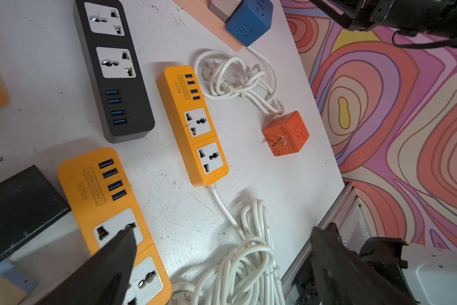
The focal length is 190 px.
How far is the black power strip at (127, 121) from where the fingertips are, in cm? 16.1
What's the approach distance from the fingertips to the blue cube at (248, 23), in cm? 31.2
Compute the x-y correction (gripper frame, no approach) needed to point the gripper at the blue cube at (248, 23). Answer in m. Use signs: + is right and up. +0.049, +0.102
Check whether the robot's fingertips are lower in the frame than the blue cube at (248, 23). yes
